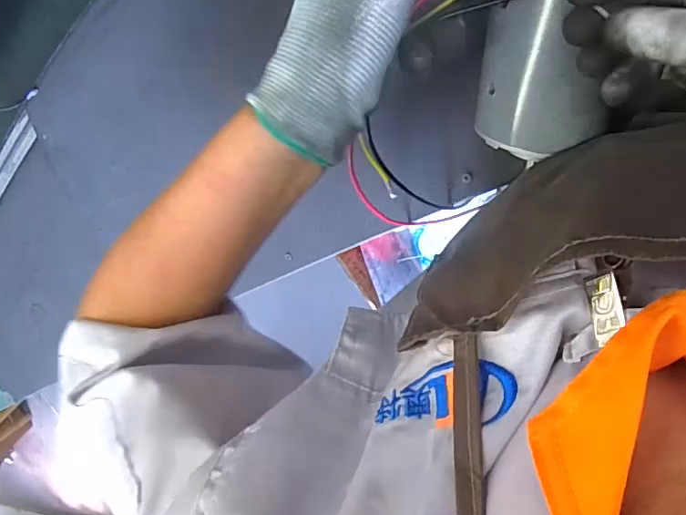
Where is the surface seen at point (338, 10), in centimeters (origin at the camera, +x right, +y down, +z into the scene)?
(-0.5, -10.5, 22.4)

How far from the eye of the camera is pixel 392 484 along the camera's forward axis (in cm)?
17.5

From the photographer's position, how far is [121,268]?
0.277 meters

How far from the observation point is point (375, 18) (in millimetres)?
224

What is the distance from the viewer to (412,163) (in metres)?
0.415

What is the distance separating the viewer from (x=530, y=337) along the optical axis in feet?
0.568

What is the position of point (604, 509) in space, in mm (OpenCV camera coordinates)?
(67, 68, 127)

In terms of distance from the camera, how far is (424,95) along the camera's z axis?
39.0 centimetres

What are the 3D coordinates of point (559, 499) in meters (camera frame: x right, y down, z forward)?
(0.057, 0.067, 0.135)

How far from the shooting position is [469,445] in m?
0.163

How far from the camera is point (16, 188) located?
29.65 inches

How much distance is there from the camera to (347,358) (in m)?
0.244
